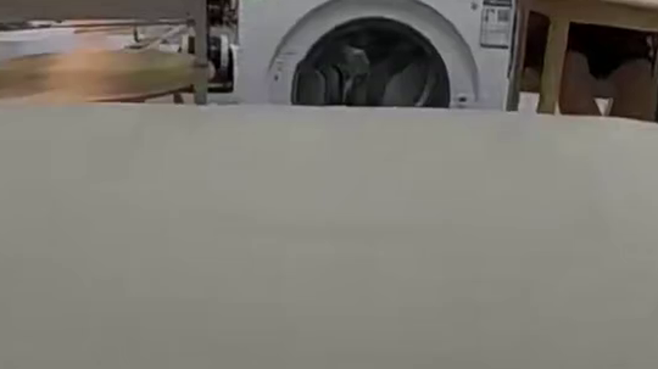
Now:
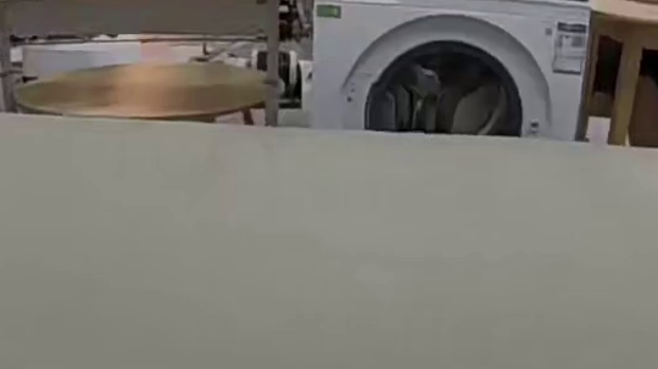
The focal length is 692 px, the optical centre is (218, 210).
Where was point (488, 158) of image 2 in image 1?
[428, 134]
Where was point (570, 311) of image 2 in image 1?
[493, 272]
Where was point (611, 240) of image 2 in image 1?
[536, 204]
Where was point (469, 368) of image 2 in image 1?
[388, 329]
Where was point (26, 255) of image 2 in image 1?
out of view
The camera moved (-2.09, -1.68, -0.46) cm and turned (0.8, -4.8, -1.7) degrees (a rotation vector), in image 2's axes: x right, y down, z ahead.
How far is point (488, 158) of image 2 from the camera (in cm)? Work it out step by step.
Match in image 1: (428, 134)
Lens distortion: too large to triangulate
Depth: about 85.6 cm
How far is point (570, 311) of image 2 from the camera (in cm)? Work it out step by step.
Match in image 1: (493, 272)
Lens distortion: too large to triangulate
Depth: about 48.4 cm
